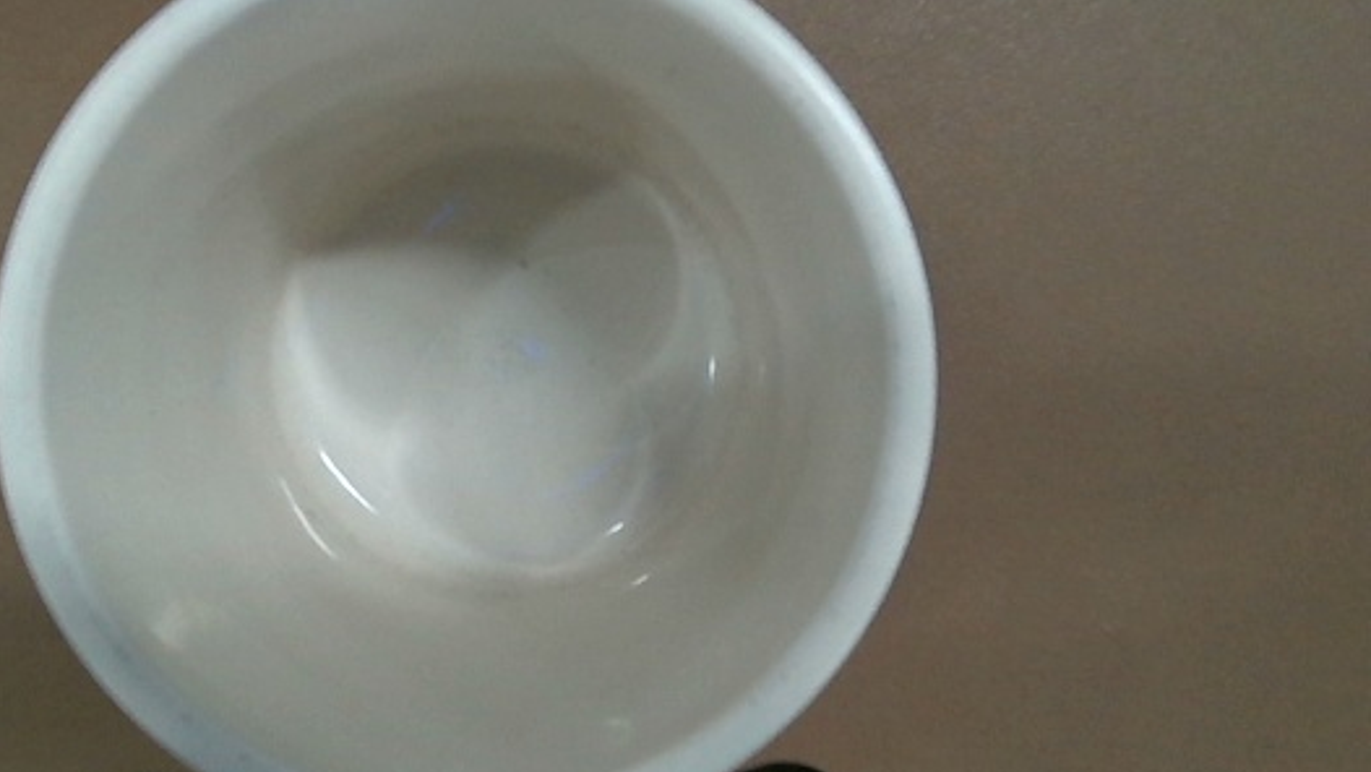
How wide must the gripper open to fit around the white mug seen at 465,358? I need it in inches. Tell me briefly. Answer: The width across the white mug seen at 465,358 works out to 3.9 inches.
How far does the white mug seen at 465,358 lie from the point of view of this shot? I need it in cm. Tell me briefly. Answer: The range from the camera to the white mug seen at 465,358 is 17.8 centimetres.
